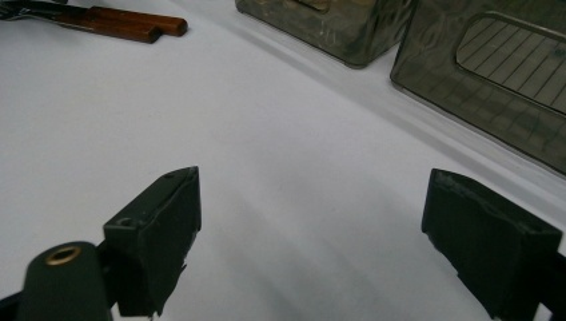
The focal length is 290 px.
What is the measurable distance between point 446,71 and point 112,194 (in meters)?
0.200

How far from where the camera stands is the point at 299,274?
0.125 meters

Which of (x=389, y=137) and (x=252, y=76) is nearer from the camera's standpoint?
(x=389, y=137)

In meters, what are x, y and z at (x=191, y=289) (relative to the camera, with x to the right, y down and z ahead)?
(-0.038, 0.054, 0.122)

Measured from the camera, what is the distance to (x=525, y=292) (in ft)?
0.210

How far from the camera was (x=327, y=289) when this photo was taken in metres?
0.120

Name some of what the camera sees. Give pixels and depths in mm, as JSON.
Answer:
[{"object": "wooden handles", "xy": [130, 24], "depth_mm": 250}]

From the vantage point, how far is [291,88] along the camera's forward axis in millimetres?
203

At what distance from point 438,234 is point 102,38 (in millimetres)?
296

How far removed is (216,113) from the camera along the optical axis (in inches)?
7.47

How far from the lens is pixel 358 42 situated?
203 millimetres

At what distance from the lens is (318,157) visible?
6.48 inches

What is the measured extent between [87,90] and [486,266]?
0.248 meters

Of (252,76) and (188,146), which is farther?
(252,76)

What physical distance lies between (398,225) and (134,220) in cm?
11.6

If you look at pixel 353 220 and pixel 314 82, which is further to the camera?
pixel 314 82

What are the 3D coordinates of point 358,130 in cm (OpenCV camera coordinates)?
(4.6, -1.8, 17.6)

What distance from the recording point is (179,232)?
7.7cm
